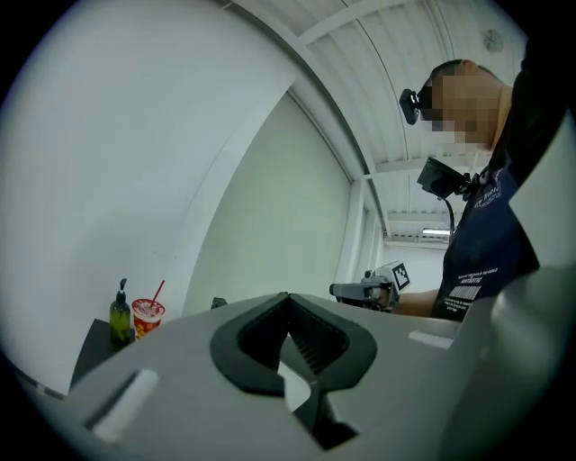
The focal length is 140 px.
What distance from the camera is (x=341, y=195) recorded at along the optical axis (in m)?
1.587

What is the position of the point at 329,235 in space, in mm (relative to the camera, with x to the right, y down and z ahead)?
(454, 75, 1399)

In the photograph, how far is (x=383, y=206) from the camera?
2347 mm

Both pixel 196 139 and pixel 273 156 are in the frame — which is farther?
pixel 273 156

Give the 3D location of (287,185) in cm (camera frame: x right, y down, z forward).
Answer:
(0.5, -31.3, 95.4)

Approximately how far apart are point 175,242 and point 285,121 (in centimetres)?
111.3

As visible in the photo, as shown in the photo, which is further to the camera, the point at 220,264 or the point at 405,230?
the point at 405,230

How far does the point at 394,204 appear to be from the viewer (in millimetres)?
2435

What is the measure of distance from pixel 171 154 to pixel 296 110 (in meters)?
1.151

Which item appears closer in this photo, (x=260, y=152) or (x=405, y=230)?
(x=260, y=152)

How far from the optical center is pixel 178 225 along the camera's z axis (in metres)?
0.391

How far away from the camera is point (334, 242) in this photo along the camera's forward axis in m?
1.474

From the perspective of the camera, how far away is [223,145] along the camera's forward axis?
482mm

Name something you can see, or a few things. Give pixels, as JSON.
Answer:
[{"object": "straw", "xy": [158, 291]}, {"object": "dark soap bottle", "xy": [120, 316]}]

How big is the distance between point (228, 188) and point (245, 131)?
11.74 inches

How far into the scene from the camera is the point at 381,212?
2.725m

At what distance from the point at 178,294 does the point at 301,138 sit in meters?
1.318

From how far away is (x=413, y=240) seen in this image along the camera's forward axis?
3.166m
